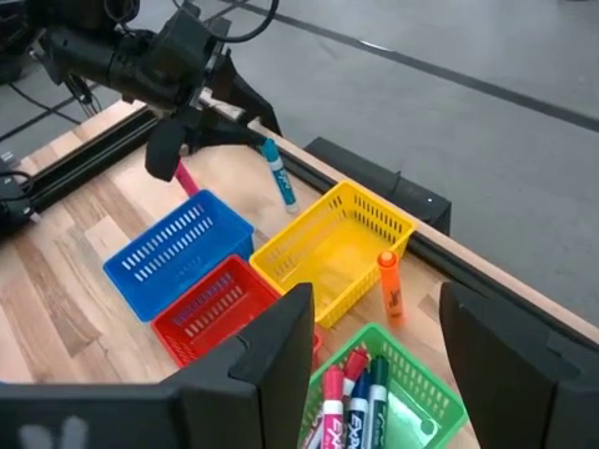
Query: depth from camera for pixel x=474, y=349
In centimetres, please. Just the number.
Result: 8.1
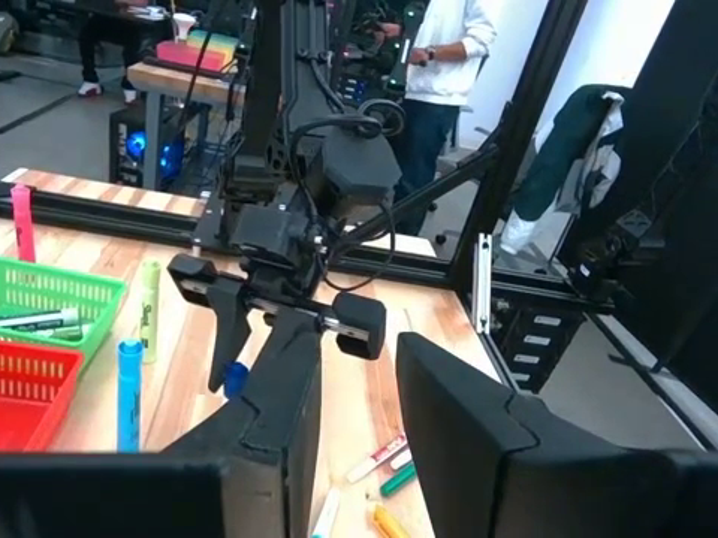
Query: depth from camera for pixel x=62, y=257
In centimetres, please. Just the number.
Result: 61.6
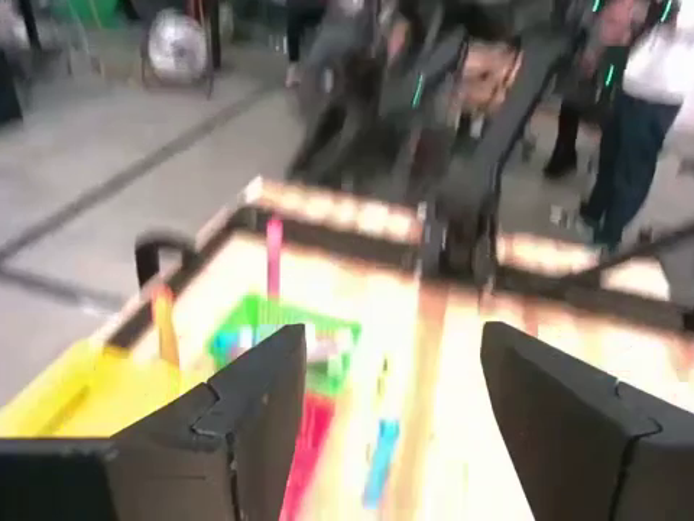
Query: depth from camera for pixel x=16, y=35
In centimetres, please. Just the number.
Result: 371.3
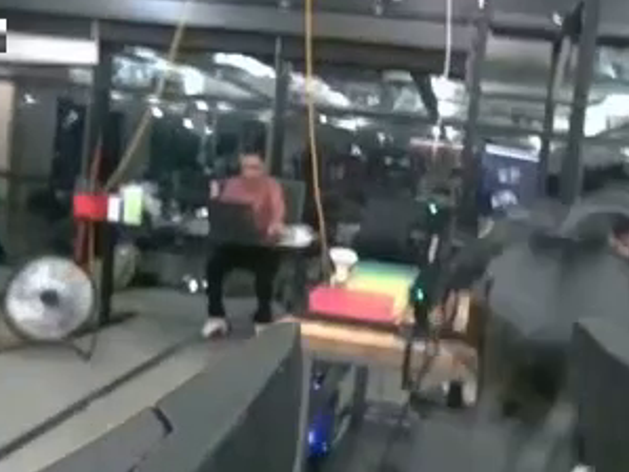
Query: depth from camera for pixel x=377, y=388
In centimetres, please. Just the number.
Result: 317.3
